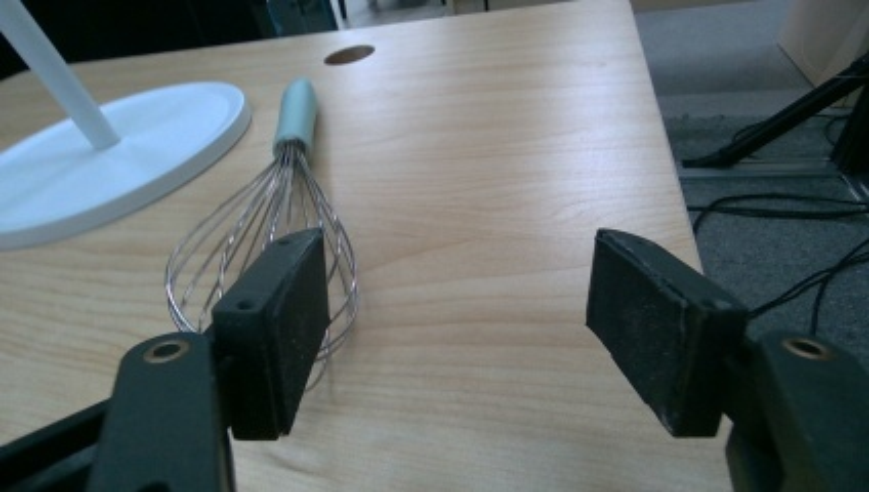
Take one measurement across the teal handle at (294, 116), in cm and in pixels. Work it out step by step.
Real size ≈ 2.2 cm
Edges: (279, 115), (313, 119)
Size in the image = √((313 - 279)² + (119 - 115)²) = 34 px
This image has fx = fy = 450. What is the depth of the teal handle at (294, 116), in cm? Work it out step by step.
Depth = focal length · real size / size in the image = 450 · 2.2 / 34 = 29.1 cm
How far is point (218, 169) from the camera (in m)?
0.29
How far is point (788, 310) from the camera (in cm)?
85.4
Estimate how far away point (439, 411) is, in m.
0.14
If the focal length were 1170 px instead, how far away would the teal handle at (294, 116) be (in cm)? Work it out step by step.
Depth = focal length · real size / size in the image = 1170 · 2.2 / 34 = 75.7 cm
